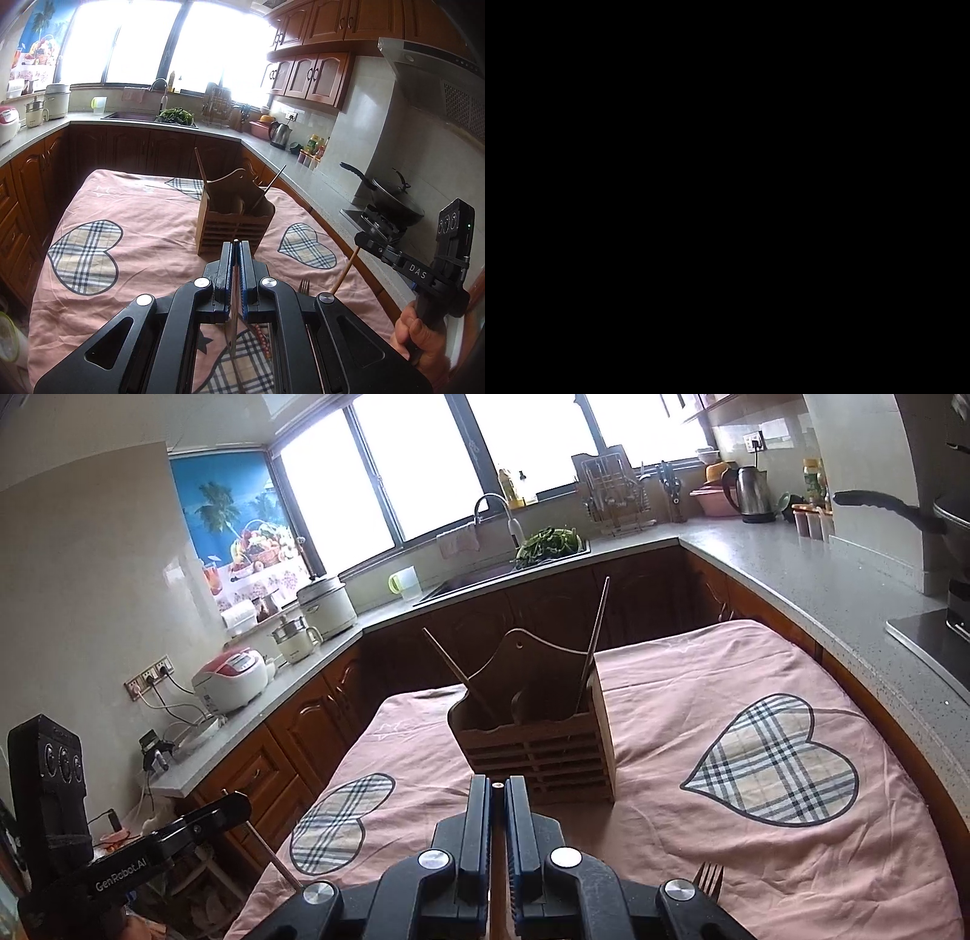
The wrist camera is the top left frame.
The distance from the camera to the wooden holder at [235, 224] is 14.9 in.
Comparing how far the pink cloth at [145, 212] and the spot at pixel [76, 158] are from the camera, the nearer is the pink cloth at [145, 212].
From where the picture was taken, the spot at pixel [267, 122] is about 69.4 in away.
